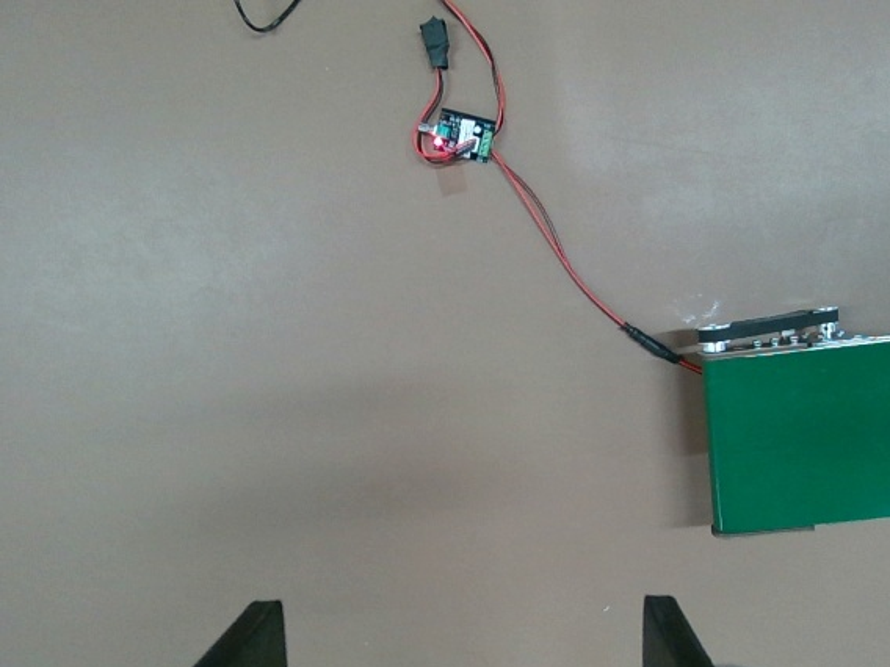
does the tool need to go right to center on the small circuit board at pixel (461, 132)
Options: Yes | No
No
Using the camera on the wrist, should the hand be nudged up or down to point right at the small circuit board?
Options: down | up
up
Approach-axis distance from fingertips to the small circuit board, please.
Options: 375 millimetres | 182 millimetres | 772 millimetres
375 millimetres
